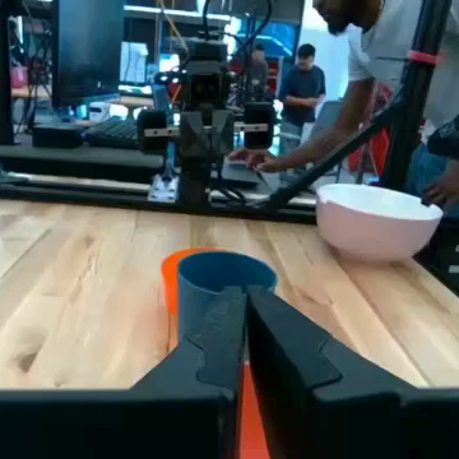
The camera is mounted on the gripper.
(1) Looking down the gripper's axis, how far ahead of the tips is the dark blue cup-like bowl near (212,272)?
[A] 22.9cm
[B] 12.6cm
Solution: A
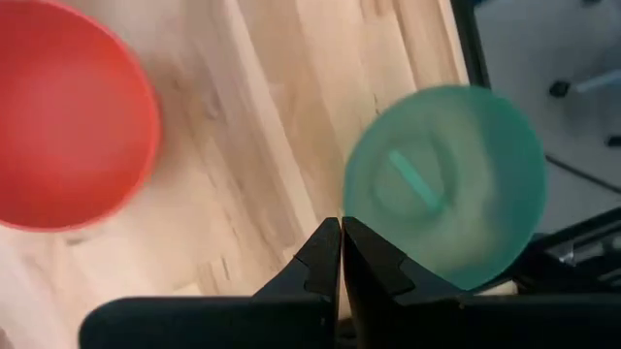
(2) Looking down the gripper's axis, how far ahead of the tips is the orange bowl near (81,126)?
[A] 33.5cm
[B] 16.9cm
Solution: B
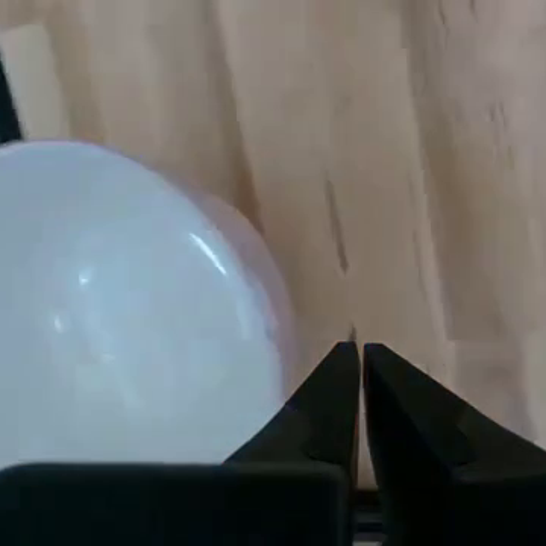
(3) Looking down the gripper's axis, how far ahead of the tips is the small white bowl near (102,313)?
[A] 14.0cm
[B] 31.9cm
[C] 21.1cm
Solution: A
